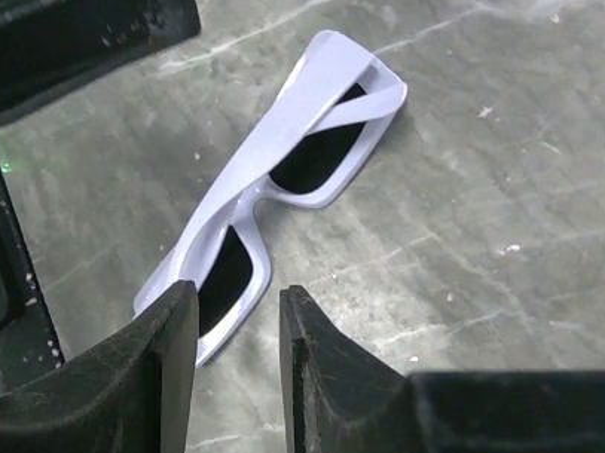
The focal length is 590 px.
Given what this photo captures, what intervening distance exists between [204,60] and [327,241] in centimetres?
10.2

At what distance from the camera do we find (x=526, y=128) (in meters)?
0.197

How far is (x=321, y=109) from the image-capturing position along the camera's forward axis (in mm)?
203

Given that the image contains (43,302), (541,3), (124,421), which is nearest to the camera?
(124,421)

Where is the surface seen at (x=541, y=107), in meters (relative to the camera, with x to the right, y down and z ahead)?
(0.078, -0.039, 0.195)

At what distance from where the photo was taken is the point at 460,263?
0.668ft

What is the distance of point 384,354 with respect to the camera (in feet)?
0.698

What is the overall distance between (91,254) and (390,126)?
159 mm

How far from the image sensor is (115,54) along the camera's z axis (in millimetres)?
165

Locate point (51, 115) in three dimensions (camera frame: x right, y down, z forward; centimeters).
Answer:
(-13.4, -6.0, 30.3)

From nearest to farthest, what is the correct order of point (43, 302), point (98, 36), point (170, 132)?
point (98, 36) < point (170, 132) < point (43, 302)

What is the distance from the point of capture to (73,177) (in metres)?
0.291

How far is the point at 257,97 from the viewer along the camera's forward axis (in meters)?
0.244

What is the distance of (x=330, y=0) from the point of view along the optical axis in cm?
23.2

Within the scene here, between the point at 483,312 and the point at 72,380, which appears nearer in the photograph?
the point at 72,380

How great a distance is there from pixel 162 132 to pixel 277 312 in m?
0.100

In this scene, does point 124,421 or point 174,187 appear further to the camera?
point 174,187

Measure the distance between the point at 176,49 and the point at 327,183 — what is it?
0.341 feet

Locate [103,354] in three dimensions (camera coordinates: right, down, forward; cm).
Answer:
(-3.2, 2.1, 9.3)

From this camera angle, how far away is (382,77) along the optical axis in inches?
8.19

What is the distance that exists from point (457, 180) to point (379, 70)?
4.7cm

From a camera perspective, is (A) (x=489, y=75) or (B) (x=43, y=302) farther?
(B) (x=43, y=302)

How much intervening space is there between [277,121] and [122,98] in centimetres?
10.9
